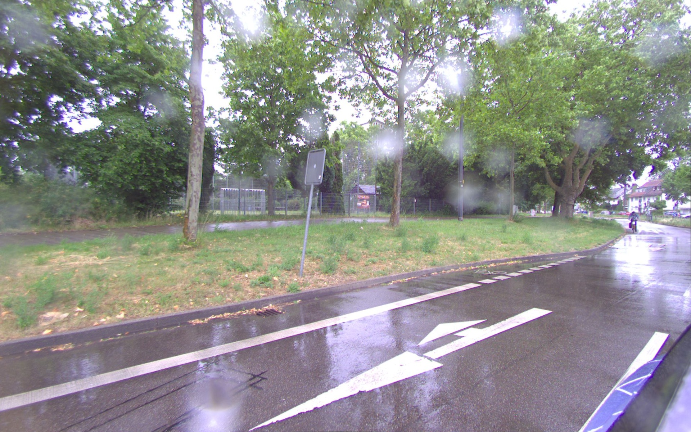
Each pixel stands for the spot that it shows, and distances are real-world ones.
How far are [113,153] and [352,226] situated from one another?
9.91m

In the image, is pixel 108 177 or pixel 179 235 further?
pixel 108 177

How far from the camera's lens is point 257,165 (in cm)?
1902

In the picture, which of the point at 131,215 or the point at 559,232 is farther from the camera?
the point at 559,232

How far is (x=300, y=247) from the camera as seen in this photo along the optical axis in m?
9.18

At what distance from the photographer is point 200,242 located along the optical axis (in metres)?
8.36

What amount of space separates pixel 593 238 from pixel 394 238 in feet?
36.1

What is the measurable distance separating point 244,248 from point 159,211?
8908mm

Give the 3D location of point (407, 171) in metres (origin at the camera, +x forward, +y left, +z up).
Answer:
(29.13, -5.47, 3.15)

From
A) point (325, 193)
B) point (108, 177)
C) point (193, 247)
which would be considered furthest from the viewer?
point (325, 193)

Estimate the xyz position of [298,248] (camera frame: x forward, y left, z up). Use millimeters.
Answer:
(9101, 1074, -899)

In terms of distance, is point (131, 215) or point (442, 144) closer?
point (131, 215)

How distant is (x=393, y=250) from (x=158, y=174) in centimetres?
1014

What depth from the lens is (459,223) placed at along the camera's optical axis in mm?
18881

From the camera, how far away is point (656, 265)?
32.7 feet

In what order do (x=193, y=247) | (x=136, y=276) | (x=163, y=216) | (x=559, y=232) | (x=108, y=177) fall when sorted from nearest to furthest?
(x=136, y=276), (x=193, y=247), (x=108, y=177), (x=163, y=216), (x=559, y=232)

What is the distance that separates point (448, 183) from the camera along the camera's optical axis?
107 feet

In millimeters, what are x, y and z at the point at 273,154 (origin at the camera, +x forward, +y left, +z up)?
(16567, 3125, 2549)

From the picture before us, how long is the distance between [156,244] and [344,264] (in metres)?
4.31

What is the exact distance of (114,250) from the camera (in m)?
7.40

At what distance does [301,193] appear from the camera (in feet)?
75.8

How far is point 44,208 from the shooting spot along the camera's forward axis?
11874 mm

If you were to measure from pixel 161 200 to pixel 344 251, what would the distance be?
418 inches
